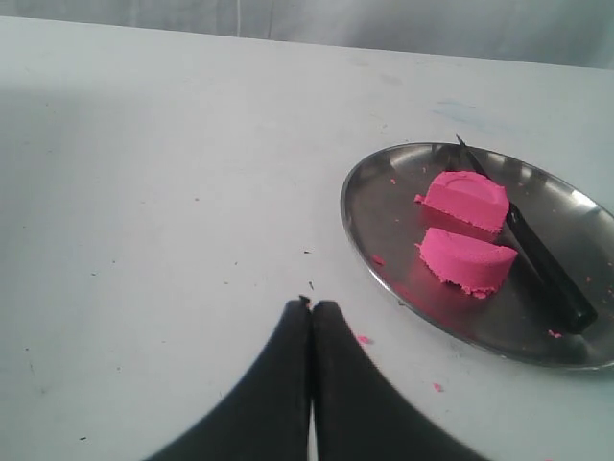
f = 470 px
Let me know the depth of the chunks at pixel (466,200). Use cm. ~40.6 cm
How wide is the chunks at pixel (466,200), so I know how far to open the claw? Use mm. ~46 mm
